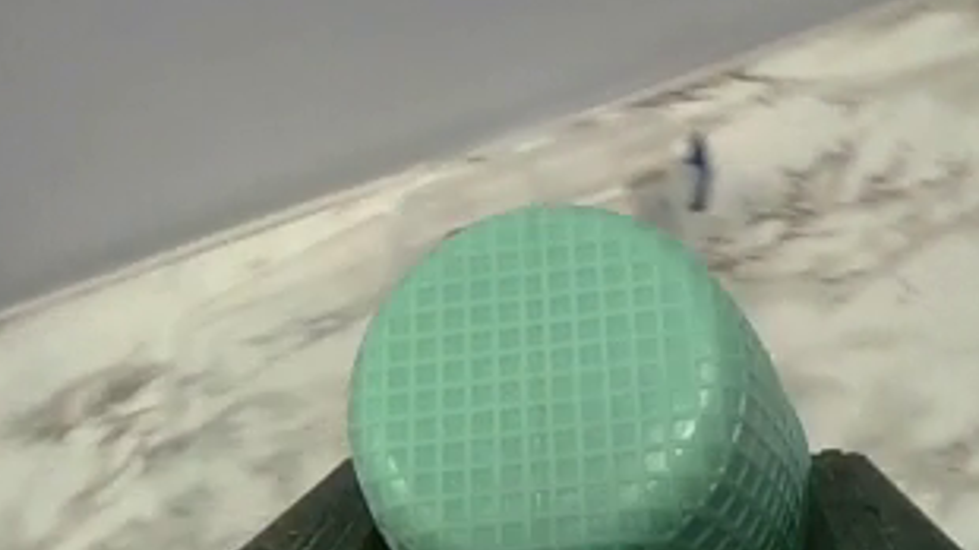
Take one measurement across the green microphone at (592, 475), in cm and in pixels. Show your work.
Real size ~ 4.5 cm
Endpoints: (355, 464), (806, 486)
Apparent size = sqrt((806 - 355)**2 + (486 - 464)**2) = 452 px
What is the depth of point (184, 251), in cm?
67.1
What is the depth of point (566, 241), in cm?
11.4
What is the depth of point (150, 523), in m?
0.574
